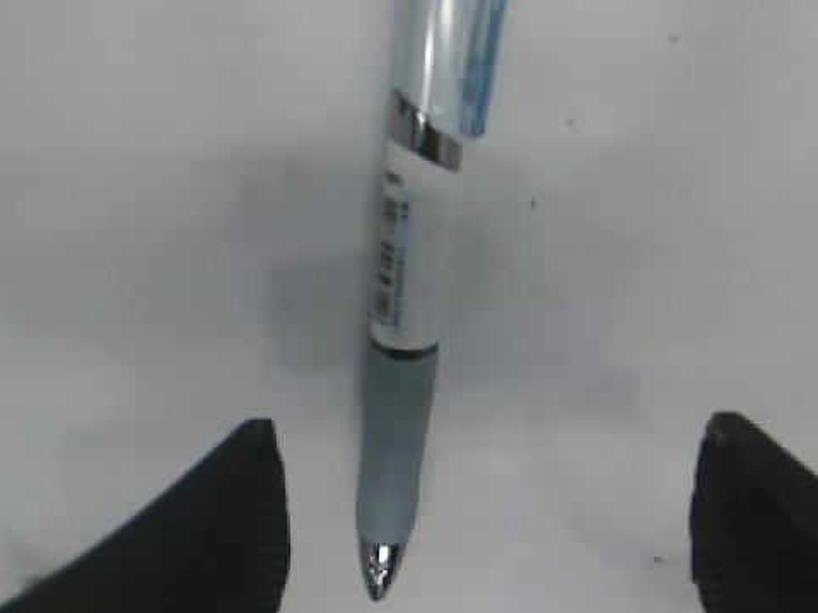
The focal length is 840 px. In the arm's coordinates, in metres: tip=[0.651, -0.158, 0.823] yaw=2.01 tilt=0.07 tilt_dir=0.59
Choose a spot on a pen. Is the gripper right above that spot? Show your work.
Pen: pixel (409, 280)
Where the gripper would land: (480, 316)
Error right in the picture ≈ -0.012 m
Error up in the picture ≈ 0.013 m
Picture right, in the arm's axes = (cos(yaw), sin(yaw)) = (cos(2.01), sin(2.01)) = (-0.425, 0.905)
Picture up, in the arm's axes = (-sin(yaw), cos(yaw)) = (-0.905, -0.425)
Move = error right × picture right + error up × picture up = -0.012 × (-0.425, 0.905) + 0.013 × (-0.905, -0.425) = (-0.007, -0.016) m
Goal = tip + move = (0.651, -0.158) + (-0.007, -0.016) = (0.644, -0.174) m
Length of the move = √((-0.007)² + (-0.016)²) = 0.017 m
Lined up (within 0.02 m)? 0.017 < 0.02, so yes
